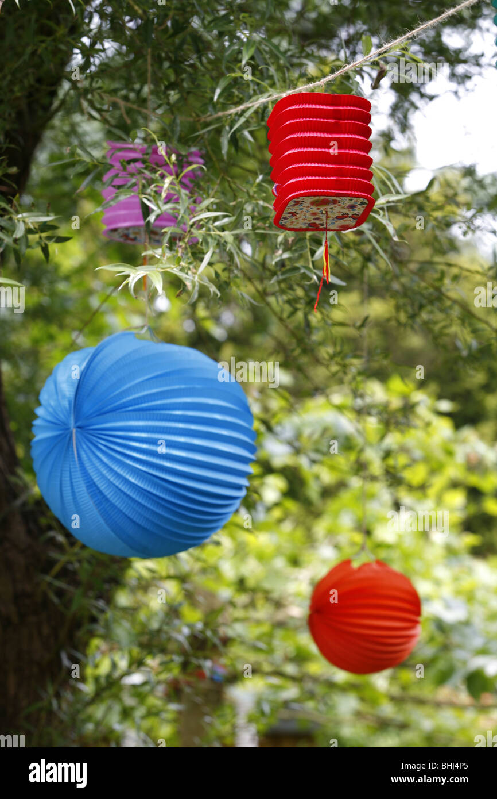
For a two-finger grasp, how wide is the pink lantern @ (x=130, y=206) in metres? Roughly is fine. 0.12 metres
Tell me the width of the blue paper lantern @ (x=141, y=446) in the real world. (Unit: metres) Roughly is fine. 0.24 metres
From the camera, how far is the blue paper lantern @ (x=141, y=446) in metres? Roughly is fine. 1.13 metres
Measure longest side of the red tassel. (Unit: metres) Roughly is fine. 0.11 metres
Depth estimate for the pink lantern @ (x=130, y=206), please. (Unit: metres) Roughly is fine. 1.31 metres
